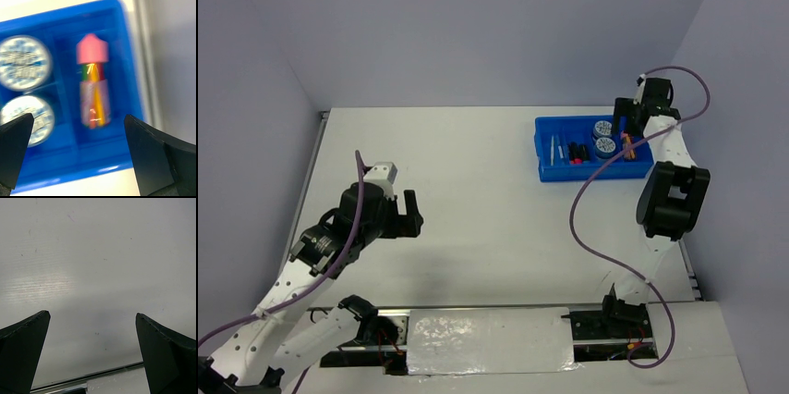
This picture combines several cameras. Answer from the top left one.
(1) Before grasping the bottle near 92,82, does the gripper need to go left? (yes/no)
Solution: No
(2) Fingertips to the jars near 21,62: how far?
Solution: roughly 96 mm
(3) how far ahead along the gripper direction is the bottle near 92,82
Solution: It's 74 mm.
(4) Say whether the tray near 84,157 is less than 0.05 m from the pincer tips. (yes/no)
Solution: No
